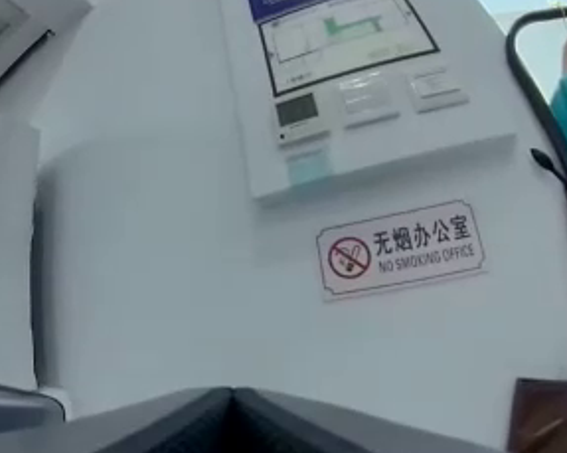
(1) Compute the depth of the surface at x=28, y=285 in camera coordinates.
Solution: Looks like 20.4 inches.
(2) please estimate depth for the surface at x=155, y=105
Solution: Roughly 25.4 inches.
(3) How far do you reckon the surface at x=155, y=105 is from the surface at x=28, y=285?
Solution: They're about 20.6 inches apart.
(4) How far off is the surface at x=475, y=390 from whoever took this picture?
Solution: Estimated at 14.6 inches.
